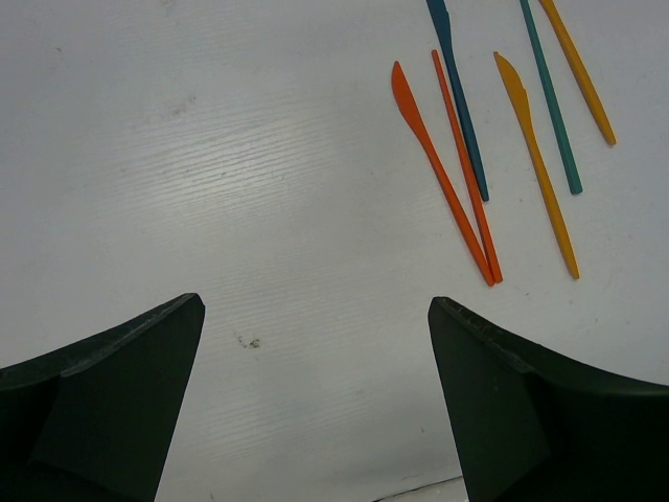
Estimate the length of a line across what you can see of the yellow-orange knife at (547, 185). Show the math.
True size ≈ 17.8 cm
Edges: (505, 59), (578, 275)
Size in the image = √((578 - 505)² + (275 - 59)²) = 228 px
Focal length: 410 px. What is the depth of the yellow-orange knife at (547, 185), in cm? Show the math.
Distance from the camera = focal length · true size / size in the image = 410 · 17.8 / 228 = 32.0 cm
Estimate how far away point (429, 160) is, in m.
0.312
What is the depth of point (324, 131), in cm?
31.0
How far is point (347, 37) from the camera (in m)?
0.313
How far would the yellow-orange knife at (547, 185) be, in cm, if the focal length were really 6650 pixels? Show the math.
Distance from the camera = focal length · true size / size in the image = 6650 · 17.8 / 228 = 519.2 cm
